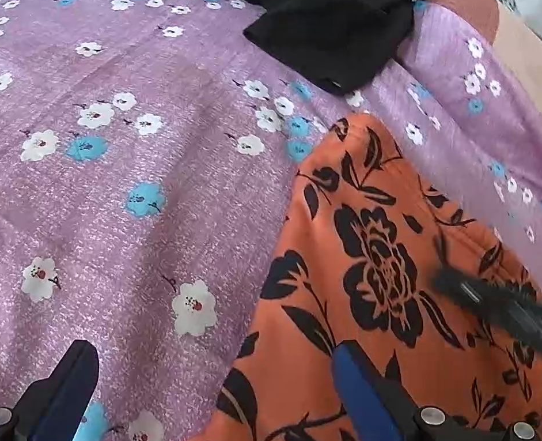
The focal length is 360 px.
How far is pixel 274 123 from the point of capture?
0.25 metres

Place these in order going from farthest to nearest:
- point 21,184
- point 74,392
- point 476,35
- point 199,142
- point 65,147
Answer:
point 476,35 → point 199,142 → point 65,147 → point 21,184 → point 74,392

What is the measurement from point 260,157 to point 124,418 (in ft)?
0.56

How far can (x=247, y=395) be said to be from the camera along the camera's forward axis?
11.4cm

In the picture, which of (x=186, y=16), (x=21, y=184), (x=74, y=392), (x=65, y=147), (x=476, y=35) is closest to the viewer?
(x=74, y=392)

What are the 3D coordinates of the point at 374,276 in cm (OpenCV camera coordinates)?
(5.3, 2.7, 17.2)

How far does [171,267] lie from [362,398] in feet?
0.34

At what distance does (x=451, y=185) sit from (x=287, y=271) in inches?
9.58

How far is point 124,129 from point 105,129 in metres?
0.01

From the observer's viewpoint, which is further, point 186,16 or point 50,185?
point 186,16

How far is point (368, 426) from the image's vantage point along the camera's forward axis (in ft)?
0.27

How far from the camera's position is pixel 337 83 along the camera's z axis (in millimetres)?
312

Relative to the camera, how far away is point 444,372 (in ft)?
0.56

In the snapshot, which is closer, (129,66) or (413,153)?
(129,66)

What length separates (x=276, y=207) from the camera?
20.6cm

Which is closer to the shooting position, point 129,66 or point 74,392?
point 74,392

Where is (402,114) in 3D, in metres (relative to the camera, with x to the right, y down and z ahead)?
(0.138, -0.110, 0.336)

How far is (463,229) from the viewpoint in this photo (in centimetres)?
23.1

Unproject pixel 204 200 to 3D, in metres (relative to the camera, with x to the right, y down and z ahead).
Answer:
(-0.036, -0.011, 0.188)

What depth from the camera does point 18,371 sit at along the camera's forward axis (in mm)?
103

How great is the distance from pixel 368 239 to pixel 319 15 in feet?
0.83

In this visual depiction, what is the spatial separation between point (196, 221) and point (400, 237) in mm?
118

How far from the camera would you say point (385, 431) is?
74mm
